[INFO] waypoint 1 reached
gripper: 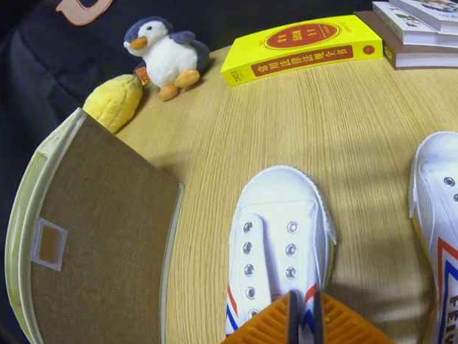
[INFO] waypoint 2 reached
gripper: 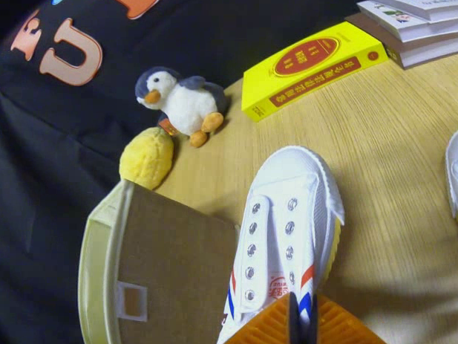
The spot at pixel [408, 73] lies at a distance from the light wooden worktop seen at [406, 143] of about 0.155 m.
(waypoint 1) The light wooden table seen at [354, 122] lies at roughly 0.251 m from the camera.
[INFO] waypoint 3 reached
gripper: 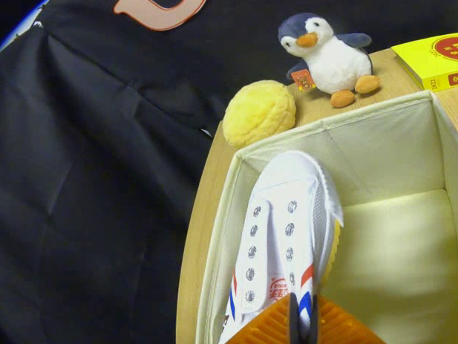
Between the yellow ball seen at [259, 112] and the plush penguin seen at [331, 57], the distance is 0.175 m.
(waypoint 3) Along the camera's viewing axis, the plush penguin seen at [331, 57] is 0.368 m out.
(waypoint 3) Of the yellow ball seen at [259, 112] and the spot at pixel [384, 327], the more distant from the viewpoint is the yellow ball seen at [259, 112].
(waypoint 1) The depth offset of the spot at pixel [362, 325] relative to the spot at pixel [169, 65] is -0.364 m.
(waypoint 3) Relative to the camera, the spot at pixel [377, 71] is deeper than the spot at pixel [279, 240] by 0.265 m.
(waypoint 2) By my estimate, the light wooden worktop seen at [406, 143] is 0.215 m from the camera.
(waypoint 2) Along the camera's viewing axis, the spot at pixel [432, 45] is 0.216 m out.
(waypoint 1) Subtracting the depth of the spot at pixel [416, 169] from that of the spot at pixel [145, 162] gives 0.114 m.
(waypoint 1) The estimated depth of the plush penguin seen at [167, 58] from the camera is 0.434 m.
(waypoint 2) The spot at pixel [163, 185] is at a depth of 0.586 m.
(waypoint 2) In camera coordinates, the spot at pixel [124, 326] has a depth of 0.155 m.
